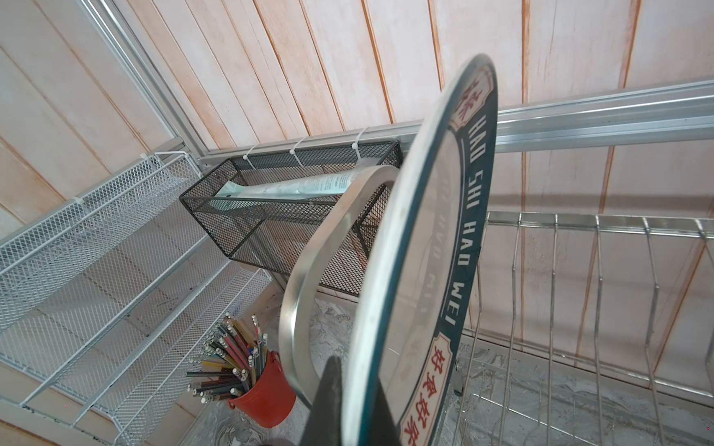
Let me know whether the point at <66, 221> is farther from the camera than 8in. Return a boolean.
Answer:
True
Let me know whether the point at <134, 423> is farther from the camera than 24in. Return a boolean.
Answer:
False
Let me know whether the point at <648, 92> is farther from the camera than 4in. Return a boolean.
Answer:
True
